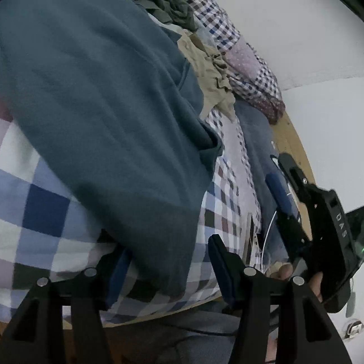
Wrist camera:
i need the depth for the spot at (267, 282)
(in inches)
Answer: ~2.6in.
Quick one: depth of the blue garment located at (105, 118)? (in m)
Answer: ~0.105m.
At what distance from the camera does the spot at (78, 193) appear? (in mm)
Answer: ~83mm.
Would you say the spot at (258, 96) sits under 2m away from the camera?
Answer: Yes.
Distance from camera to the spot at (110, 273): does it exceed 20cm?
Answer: No.
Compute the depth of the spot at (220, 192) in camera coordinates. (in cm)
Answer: ~28.0cm.
